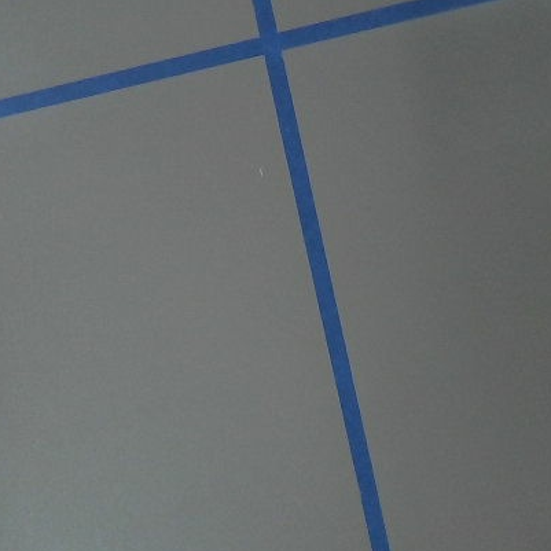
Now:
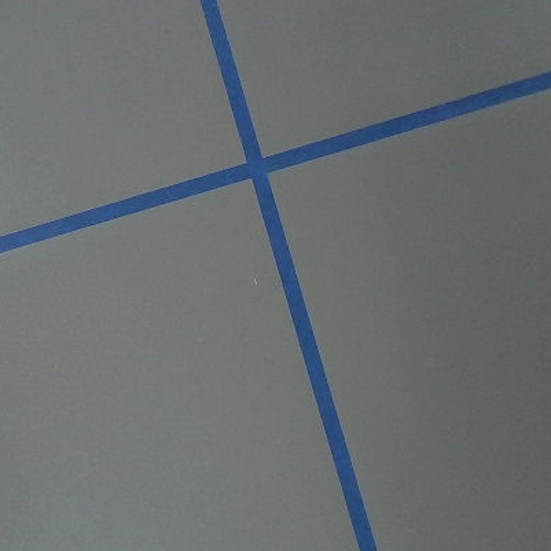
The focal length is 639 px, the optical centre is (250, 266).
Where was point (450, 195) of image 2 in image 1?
[482, 88]
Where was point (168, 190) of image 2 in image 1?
[170, 63]
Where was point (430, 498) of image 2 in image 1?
[433, 411]
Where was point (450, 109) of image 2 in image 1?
out of view
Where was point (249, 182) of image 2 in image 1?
[261, 59]
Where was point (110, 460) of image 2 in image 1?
[93, 356]
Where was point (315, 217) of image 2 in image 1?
[332, 104]
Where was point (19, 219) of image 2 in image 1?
[1, 86]
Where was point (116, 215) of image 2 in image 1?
[110, 87]
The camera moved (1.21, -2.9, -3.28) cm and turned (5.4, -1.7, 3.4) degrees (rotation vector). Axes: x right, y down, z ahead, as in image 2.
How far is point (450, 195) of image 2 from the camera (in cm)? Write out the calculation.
In image 1: (482, 88)
Lens distortion: small
With the camera's turn undone = (482, 88) rotated by (-5.4, 1.7, -3.4) degrees = (489, 136)
Disparity in y = 136 - 195 = -59 px
Pixels from centre = 136 - 266 = -130 px
Depth = (focal length × move down - pixels from centre × move ahead) / disparity = (639 × (-2.9) - (-130) × (-3.28)) / (-59) = (-1853.1 - 426.4) / (-59) = -2279.5 / (-59) = 38.6 cm
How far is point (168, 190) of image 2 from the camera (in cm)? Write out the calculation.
In image 1: (170, 63)
Lens distortion: small
With the camera's turn undone = (170, 63) rotated by (-5.4, 1.7, -3.4) degrees = (181, 132)
Disparity in y = 132 - 190 = -58 px
Pixels from centre = 132 - 266 = -134 px
Depth = (focal length × move down - pixels from centre × move ahead) / disparity = (639 × (-2.9) - (-134) × (-3.28)) / (-58) = (-1853.1 - 439.52) / (-58) = -2292.62 / (-58) = 39.5 cm
